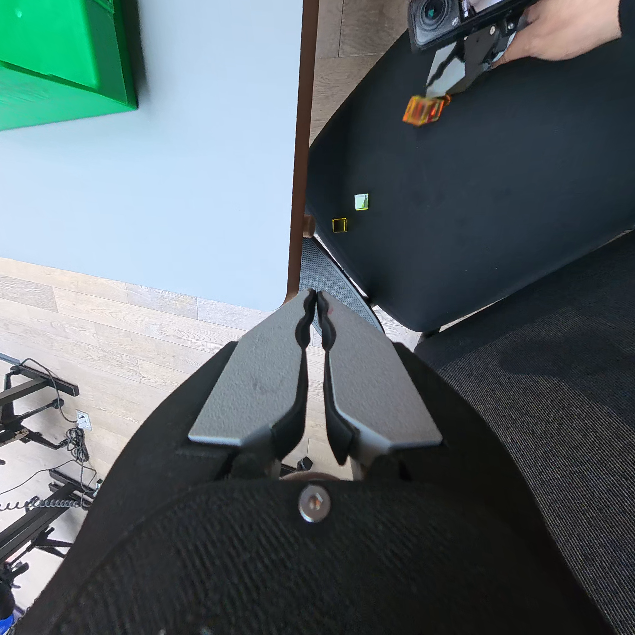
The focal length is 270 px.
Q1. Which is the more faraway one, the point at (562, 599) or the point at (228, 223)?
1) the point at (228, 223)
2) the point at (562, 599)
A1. 1)

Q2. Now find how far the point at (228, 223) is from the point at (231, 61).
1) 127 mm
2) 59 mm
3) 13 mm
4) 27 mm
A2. 1)

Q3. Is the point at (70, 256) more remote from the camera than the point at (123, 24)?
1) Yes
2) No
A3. 1)

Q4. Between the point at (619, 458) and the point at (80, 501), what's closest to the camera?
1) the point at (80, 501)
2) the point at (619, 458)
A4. 2)

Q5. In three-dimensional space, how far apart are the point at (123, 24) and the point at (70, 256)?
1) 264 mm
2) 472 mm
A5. 1)

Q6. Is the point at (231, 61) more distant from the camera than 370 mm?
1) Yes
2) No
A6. 2)

